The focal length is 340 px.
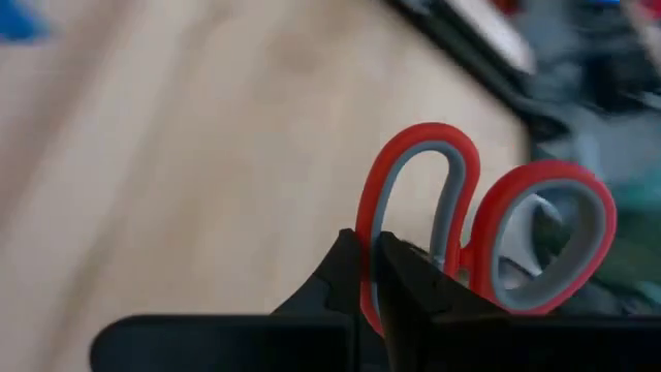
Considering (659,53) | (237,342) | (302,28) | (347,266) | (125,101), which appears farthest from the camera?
(659,53)

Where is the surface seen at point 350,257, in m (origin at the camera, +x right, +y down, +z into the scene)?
(0.005, 0.017, 0.082)

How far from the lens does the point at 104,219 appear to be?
7.78 inches

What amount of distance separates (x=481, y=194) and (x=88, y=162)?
0.42 metres

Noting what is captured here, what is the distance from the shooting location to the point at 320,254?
0.28m

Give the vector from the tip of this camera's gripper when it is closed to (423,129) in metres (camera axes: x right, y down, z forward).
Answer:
(0.016, -0.035, -0.013)

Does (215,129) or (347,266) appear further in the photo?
(215,129)

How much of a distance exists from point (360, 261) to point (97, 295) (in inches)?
7.10

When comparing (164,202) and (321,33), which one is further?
(321,33)

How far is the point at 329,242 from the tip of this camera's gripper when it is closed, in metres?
0.18

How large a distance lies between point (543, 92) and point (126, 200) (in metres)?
0.63

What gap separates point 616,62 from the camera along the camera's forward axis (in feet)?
8.20

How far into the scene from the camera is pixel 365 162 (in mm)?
328

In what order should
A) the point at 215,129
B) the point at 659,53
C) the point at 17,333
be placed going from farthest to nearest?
1. the point at 659,53
2. the point at 215,129
3. the point at 17,333

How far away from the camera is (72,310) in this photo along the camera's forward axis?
0.18 metres

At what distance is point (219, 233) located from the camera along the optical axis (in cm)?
23.5

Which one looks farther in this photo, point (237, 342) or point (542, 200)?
point (542, 200)

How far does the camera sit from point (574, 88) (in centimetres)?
262.3

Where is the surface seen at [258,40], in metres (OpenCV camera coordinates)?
(-0.063, -0.126, 0.284)

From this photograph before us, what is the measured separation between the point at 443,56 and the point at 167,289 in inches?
16.71

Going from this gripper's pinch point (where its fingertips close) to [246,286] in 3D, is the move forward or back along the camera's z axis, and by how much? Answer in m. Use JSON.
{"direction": "forward", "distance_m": 0.130}

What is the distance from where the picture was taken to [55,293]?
0.585 feet

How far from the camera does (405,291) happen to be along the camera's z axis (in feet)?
0.22

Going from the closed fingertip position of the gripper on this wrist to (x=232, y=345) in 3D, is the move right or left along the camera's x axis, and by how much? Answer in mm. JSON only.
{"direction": "left", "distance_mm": 21}

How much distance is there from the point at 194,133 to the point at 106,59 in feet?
0.23

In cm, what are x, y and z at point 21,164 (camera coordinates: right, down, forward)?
(-17.1, -1.3, 18.1)

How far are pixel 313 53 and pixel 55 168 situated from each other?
0.23 meters
